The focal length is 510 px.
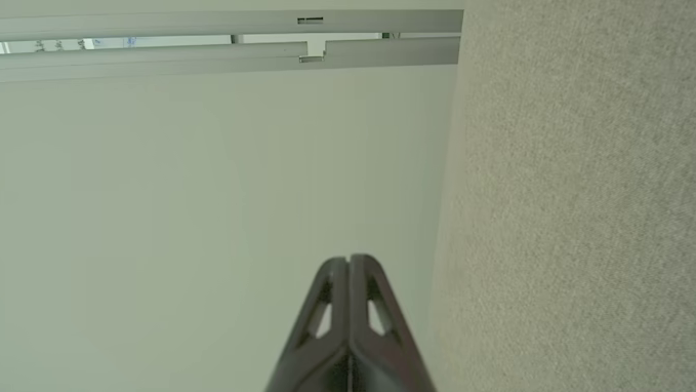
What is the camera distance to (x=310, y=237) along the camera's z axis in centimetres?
86.3

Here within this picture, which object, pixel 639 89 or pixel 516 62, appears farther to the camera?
pixel 516 62

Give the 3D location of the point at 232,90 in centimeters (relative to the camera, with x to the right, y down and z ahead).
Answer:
(-16.9, -15.4, 73.9)

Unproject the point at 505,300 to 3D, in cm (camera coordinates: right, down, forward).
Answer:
(10.1, 6.6, 32.1)

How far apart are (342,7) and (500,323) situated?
1.702 feet

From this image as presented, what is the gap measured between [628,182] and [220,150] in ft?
2.15

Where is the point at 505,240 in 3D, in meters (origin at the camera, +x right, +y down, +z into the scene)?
(0.099, 0.028, 0.317)

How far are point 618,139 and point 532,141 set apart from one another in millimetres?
74

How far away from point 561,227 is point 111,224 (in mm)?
744

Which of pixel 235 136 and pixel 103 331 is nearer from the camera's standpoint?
pixel 235 136

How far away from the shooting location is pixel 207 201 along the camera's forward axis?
0.81 meters

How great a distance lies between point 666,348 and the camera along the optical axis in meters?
0.18

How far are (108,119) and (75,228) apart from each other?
0.20m

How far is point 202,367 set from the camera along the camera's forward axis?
959 mm

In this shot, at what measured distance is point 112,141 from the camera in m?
0.75

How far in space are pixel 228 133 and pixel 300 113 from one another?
0.377ft

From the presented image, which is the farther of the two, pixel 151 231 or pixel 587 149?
pixel 151 231

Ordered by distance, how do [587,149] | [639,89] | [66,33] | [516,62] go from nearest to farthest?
[639,89] < [587,149] < [516,62] < [66,33]

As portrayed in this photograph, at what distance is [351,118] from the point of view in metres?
0.78

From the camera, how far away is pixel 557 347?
25.9cm

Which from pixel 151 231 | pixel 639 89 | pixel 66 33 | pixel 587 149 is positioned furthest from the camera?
pixel 151 231

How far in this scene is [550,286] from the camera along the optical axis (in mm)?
262

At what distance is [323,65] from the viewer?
736 millimetres
